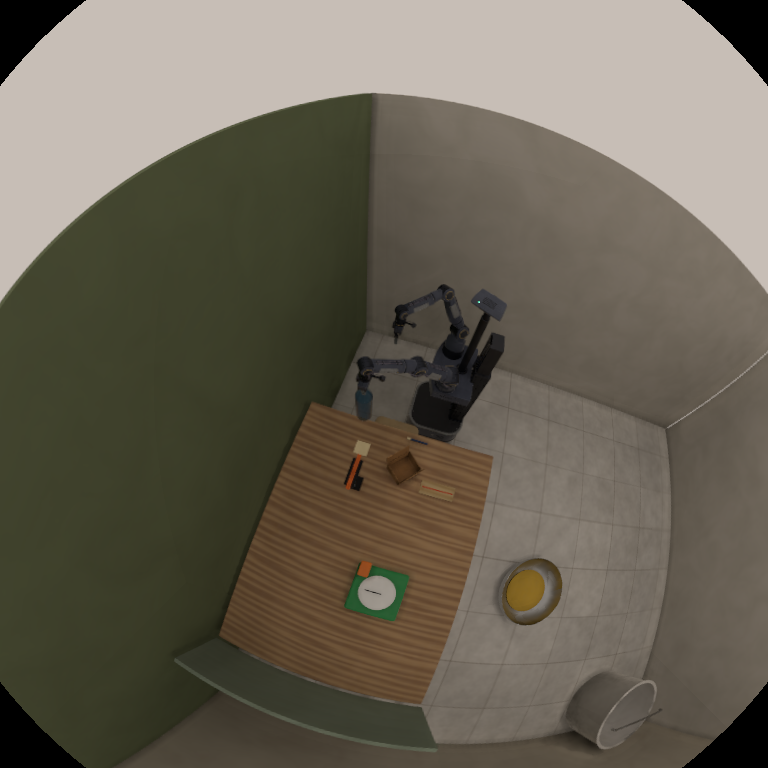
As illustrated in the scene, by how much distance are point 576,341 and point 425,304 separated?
1737 millimetres

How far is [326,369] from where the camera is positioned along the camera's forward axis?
7.429ft

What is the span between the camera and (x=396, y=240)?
85.25 inches

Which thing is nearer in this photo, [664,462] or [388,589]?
[388,589]

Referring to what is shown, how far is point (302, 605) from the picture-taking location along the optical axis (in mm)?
1304

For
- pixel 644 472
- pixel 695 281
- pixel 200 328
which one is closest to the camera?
pixel 200 328

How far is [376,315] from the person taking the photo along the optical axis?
9.841 feet

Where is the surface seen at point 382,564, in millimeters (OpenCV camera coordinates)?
(-9, 1040, 1469)

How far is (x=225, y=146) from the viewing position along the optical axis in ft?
1.874

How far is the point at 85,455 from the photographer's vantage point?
44.0 centimetres

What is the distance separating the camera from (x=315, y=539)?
1520 millimetres

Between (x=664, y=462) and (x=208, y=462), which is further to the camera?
(x=664, y=462)

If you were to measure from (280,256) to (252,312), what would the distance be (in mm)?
281

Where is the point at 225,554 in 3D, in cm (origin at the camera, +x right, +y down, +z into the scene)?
(-87.4, 94.1, 126.1)

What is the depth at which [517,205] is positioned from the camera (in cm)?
158.9

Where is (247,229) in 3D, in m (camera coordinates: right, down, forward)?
(-0.481, -0.544, 0.856)

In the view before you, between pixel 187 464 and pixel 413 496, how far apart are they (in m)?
1.270

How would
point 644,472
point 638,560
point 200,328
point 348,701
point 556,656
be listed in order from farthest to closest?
point 644,472
point 638,560
point 556,656
point 348,701
point 200,328

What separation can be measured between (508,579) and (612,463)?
1.804 m

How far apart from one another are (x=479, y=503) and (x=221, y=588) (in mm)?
1676

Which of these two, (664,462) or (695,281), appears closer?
(695,281)

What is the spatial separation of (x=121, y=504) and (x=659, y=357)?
3898 mm

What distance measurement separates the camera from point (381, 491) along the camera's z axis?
1.695 metres
